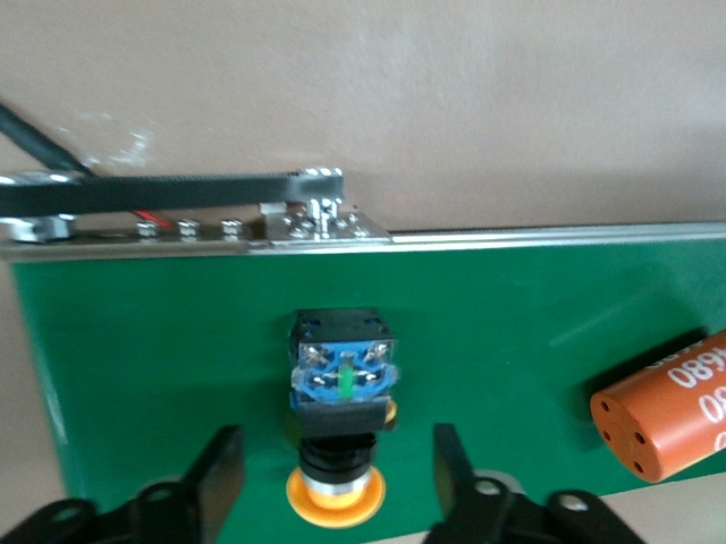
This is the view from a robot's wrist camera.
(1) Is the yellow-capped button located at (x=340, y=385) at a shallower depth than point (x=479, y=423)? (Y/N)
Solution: Y
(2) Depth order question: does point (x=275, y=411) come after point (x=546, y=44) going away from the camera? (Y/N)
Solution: N
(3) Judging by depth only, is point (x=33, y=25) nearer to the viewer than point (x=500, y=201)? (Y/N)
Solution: Y
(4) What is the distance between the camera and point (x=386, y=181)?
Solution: approx. 234 millimeters
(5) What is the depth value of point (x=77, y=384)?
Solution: approx. 161 millimeters
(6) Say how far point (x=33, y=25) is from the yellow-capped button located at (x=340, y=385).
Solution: approx. 191 millimeters
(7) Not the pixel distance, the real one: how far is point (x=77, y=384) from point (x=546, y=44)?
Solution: approx. 269 millimeters
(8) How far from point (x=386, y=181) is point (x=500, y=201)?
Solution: approx. 70 millimeters
